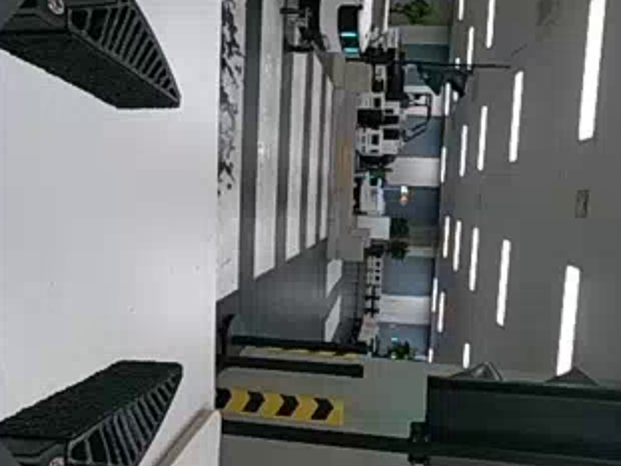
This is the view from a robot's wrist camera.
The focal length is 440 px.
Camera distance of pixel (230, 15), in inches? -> 99.9 in
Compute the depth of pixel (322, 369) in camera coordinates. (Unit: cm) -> 230.7 cm
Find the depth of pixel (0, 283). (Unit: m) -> 0.308 m
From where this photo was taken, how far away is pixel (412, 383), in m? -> 2.642 m
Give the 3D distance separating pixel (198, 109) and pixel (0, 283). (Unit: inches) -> 13.3 in
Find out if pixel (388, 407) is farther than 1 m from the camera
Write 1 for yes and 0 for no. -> 1
